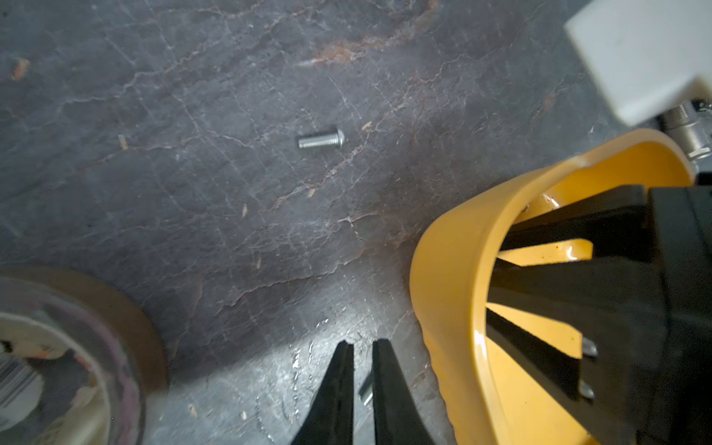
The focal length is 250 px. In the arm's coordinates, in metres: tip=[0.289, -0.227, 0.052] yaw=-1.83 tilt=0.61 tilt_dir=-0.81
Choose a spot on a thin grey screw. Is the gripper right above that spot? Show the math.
Thin grey screw: pixel (332, 138)
Going straight down, the gripper lands at: (331, 320)
Error right in the picture ≈ -0.001 m
Error up in the picture ≈ 0.092 m
Picture right, in the arm's axes = (cos(yaw), sin(yaw)) = (cos(-1.83), sin(-1.83)) = (-0.256, -0.967)
Picture up, in the arm's axes = (-sin(yaw), cos(yaw)) = (0.967, -0.256)
Move = error right * picture right + error up * picture up = -0.001 * (-0.256, -0.967) + 0.092 * (0.967, -0.256) = (0.089, -0.023) m
New position = tip + move = (0.289, -0.227) + (0.089, -0.023) = (0.378, -0.250) m
Distance to move = sqrt(0.089^2 + (-0.023)^2) = 0.092 m
Lined up (within 0.02 m)? 0.092 >= 0.02, so no
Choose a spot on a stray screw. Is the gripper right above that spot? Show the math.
Stray screw: pixel (589, 349)
Going straight down, the gripper lands at: (331, 320)
Error right in the picture ≈ 0.069 m
Error up in the picture ≈ 0.008 m (measured parallel to the ground, though from here the point appears below the landing spot)
Picture right, in the arm's axes = (cos(yaw), sin(yaw)) = (cos(-1.83), sin(-1.83)) = (-0.256, -0.967)
Picture up, in the arm's axes = (-sin(yaw), cos(yaw)) = (0.967, -0.256)
Move = error right * picture right + error up * picture up = 0.069 * (-0.256, -0.967) + 0.008 * (0.967, -0.256) = (-0.010, -0.069) m
New position = tip + move = (0.289, -0.227) + (-0.010, -0.069) = (0.279, -0.296) m
Distance to move = sqrt((-0.010)^2 + (-0.069)^2) = 0.070 m
Lined up (within 0.02 m)? 0.070 >= 0.02, so no
